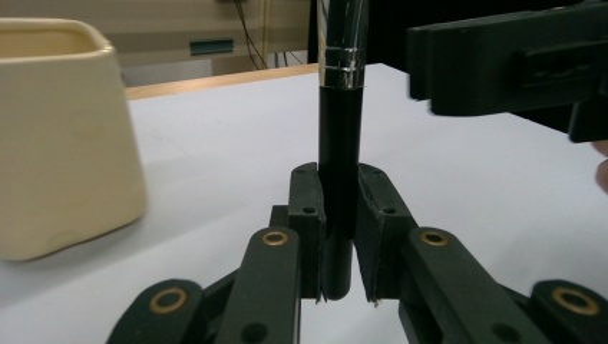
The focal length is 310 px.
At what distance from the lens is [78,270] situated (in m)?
0.172

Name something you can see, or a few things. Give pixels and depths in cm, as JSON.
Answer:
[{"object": "black handle", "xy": [337, 129], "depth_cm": 7.9}, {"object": "cup", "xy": [58, 144], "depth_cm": 14.5}]

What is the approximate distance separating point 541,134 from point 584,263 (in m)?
0.238

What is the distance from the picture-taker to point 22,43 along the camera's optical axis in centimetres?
17.5

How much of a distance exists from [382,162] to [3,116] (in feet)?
0.867

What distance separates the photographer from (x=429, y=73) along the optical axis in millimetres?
87

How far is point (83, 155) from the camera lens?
0.509 feet

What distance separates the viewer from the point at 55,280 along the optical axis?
0.543 feet

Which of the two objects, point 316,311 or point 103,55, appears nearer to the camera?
point 103,55

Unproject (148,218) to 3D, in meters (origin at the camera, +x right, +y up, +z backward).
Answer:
(-0.106, -0.031, -0.210)

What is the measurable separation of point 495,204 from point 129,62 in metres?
1.428

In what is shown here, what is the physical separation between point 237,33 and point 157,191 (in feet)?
4.729

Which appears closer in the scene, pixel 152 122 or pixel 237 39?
pixel 152 122

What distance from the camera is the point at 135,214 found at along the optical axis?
0.640ft

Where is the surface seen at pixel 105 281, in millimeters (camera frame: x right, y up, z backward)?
(-109, -60, -168)

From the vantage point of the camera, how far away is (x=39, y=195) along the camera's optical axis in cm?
15.3

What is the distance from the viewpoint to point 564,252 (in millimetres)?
223

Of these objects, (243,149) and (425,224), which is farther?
(243,149)
